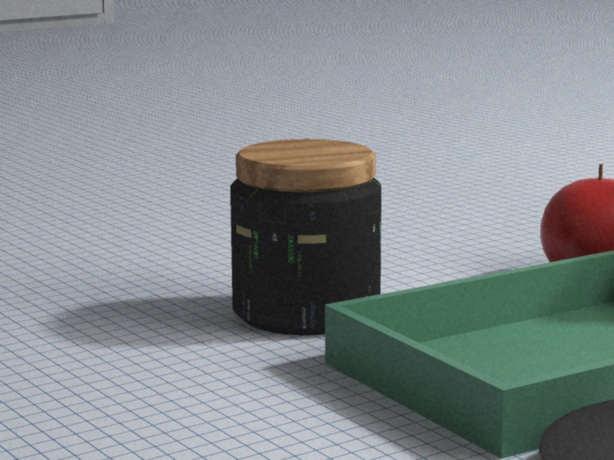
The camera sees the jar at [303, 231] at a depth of 81.8 cm.
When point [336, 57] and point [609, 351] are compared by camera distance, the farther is point [336, 57].
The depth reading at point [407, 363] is 72.4 cm.
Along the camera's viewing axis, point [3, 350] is 81.6 cm out.
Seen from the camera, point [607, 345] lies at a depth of 81.0 cm.
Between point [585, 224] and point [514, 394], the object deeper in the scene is point [585, 224].
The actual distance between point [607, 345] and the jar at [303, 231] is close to 17.7 cm.
